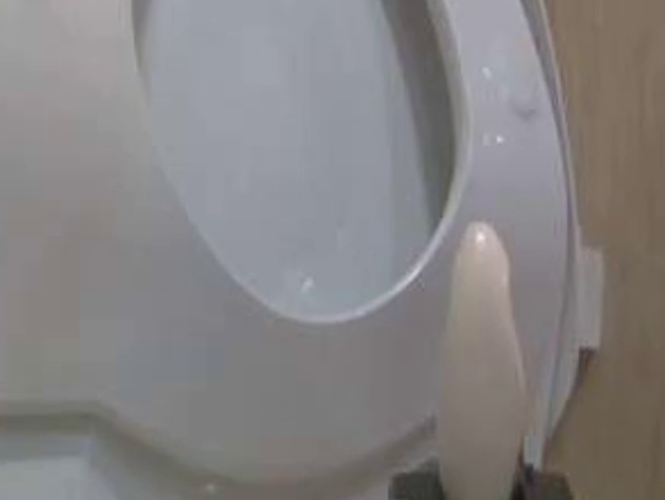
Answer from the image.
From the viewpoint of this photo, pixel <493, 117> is 46.6 centimetres away.
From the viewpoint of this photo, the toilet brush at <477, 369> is 17.1 centimetres away.
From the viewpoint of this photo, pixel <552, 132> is 48.6 centimetres away.
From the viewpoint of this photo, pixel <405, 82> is 52.3 centimetres away.
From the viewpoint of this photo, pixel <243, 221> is 44.8 centimetres away.
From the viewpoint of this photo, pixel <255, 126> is 46.8 centimetres away.
